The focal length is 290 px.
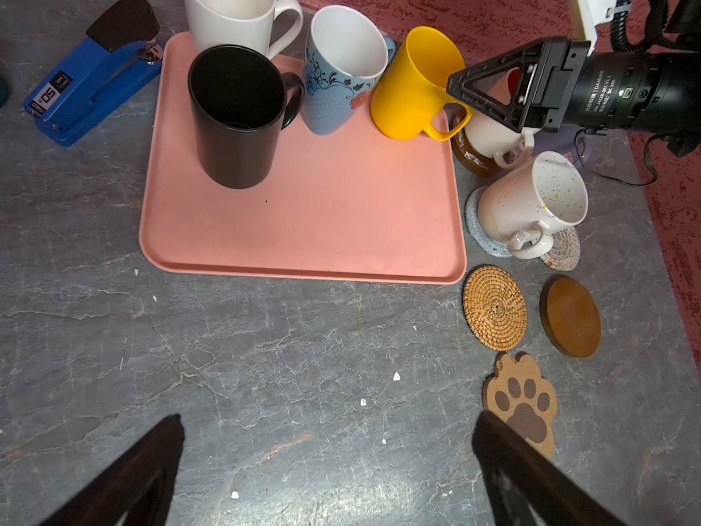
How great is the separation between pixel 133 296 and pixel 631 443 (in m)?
0.675

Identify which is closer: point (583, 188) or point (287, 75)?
point (287, 75)

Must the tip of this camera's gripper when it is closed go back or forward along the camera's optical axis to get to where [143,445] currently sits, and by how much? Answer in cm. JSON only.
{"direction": "back", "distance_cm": 1.9}

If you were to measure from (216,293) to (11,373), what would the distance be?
164 mm

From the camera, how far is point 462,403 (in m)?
0.372

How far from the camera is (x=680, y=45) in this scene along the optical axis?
0.254 metres

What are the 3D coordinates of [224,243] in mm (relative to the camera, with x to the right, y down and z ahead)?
(-133, -20, 303)

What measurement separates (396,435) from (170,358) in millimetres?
244

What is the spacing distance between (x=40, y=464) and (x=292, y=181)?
1.058 feet

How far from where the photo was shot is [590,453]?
43.0 cm

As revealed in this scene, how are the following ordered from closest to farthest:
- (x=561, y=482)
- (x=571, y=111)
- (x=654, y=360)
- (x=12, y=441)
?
(x=561, y=482) < (x=12, y=441) < (x=571, y=111) < (x=654, y=360)

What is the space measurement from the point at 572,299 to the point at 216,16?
1.833ft

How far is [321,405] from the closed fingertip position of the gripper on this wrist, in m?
0.231

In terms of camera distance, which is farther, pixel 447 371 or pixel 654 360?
pixel 654 360

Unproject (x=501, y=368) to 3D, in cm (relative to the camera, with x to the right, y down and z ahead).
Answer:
(19.2, 12.8, 40.0)

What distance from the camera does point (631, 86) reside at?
0.868 feet

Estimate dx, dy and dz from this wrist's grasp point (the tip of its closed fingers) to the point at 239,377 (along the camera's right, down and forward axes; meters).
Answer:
(-0.101, 0.054, 0.188)

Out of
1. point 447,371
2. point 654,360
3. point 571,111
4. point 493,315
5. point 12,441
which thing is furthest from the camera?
point 654,360

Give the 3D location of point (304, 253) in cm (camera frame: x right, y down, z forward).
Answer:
(-5.4, -1.0, 33.4)

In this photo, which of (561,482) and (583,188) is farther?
(583,188)

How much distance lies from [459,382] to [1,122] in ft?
1.773

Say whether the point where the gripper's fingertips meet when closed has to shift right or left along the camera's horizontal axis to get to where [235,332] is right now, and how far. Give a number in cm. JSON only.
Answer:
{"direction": "left", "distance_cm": 10.8}

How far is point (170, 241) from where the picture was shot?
28.3 cm

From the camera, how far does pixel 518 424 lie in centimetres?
39.0

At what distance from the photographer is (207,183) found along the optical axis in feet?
1.014

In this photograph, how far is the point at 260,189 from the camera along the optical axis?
33.1 cm

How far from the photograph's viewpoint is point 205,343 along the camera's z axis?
277 millimetres
